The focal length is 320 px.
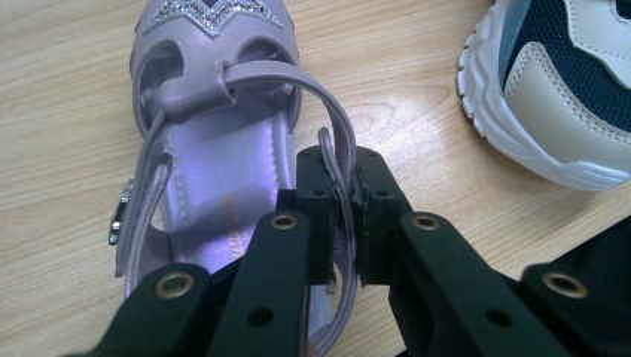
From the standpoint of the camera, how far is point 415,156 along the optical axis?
0.159m

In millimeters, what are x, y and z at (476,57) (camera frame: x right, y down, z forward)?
(86, -64, 169)

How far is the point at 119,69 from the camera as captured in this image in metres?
0.153

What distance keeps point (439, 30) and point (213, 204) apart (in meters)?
0.168

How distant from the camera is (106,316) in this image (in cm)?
11.6

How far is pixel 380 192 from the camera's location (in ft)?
0.280

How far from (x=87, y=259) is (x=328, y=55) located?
5.70 inches

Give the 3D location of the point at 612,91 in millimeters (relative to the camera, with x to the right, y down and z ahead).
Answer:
(119, -34, 127)

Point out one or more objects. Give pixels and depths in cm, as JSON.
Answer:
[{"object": "sandal", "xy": [216, 133], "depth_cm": 13.1}]

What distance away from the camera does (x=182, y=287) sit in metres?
0.060

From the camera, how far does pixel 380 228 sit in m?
0.082

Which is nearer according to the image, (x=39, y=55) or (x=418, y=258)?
(x=418, y=258)

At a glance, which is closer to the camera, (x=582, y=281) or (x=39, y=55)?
(x=582, y=281)

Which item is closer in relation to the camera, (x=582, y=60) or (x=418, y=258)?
(x=418, y=258)

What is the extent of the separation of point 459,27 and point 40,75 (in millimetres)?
224

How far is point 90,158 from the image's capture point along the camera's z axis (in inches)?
5.34

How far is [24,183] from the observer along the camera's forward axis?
0.128 m

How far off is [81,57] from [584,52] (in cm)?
22.4
